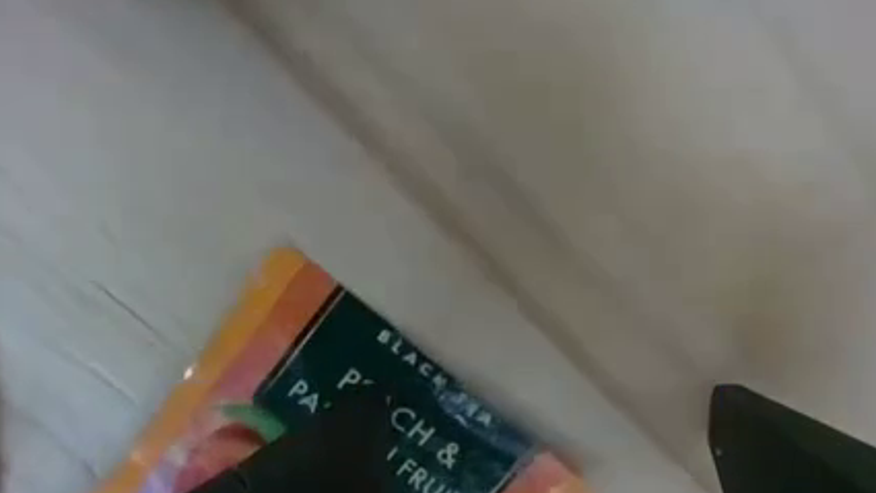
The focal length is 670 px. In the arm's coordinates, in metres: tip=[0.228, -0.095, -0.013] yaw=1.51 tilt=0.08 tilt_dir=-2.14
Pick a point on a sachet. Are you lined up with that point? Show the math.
Sachet: at (423, 448)
Going straight down, the gripper lands at: (550, 392)
Error right in the image ≈ -0.021 m
Error up in the image ≈ -0.009 m
Image right, in the arm's axes = (cos(yaw), sin(yaw)) = (cos(1.51), sin(1.51)) = (0.061, 0.998)
Image up, in the arm's axes = (-sin(yaw), cos(yaw)) = (-0.998, 0.061)
Move = error right * image right + error up * image up = -0.021 * (0.061, 0.998) + (-0.009) * (-0.998, 0.061) = (0.008, -0.022) m
Target = tip + move = (0.228, -0.095) + (0.008, -0.022) = (0.236, -0.117) m
Length of the move = sqrt(0.008^2 + (-0.022)^2) = 0.023 m
Lined up (within 0.02 m)? 0.023 >= 0.02, so no
